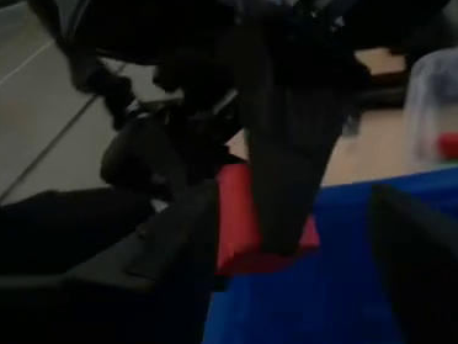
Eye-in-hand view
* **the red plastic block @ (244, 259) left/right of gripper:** left
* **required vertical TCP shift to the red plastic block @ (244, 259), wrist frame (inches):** down: 1.0
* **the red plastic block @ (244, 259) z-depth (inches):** 4.8
